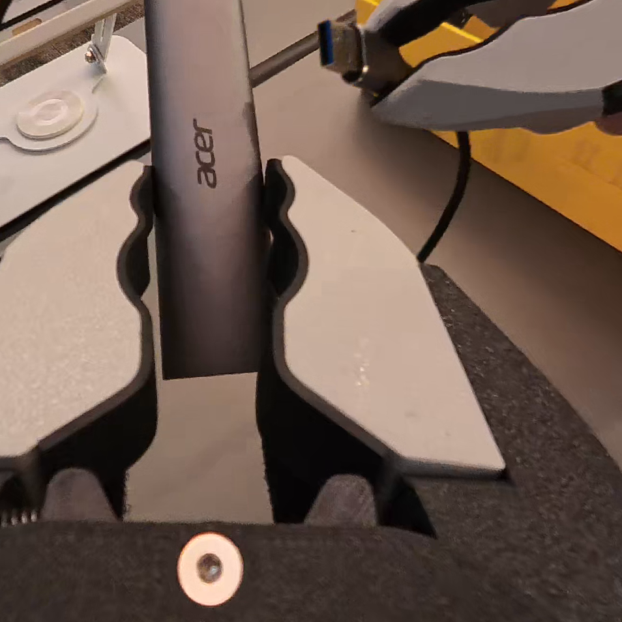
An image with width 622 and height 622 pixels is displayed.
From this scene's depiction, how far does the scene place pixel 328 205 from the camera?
109 millimetres

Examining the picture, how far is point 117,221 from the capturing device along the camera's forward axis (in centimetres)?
9.6

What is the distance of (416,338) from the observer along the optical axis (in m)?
0.086

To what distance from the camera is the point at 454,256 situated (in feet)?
1.214

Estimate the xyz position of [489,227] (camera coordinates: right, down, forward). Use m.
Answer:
(0.117, -0.061, 0.379)

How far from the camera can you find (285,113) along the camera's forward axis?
0.429 meters

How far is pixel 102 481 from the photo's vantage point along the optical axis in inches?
2.98

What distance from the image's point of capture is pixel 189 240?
12.3cm

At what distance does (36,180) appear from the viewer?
0.388 meters

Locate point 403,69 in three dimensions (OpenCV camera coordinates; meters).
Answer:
(0.027, -0.072, 0.150)

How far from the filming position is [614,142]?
304 millimetres

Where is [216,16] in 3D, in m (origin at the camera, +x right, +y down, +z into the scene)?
(-0.026, -0.082, 0.131)
